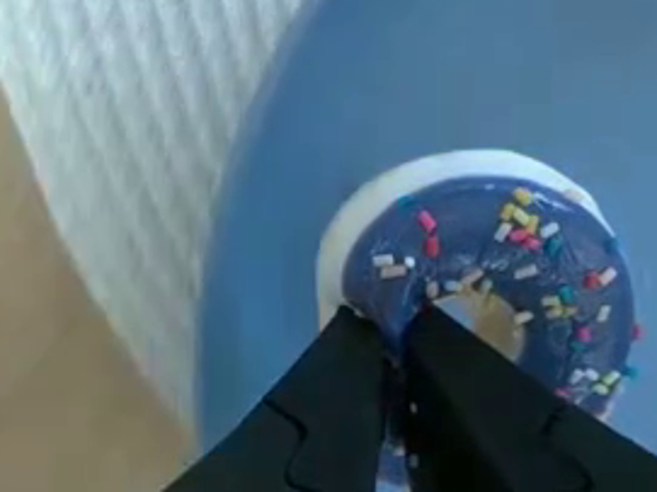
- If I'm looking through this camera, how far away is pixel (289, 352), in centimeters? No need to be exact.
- About 13 centimeters.
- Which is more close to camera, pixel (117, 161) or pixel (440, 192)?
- Pixel (440, 192).
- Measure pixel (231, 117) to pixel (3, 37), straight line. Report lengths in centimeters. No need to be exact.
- About 4 centimeters.
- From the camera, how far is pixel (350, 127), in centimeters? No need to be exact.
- About 12 centimeters.
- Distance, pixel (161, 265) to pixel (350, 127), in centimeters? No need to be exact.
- About 4 centimeters.
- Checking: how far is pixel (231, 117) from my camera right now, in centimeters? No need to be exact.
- About 14 centimeters.
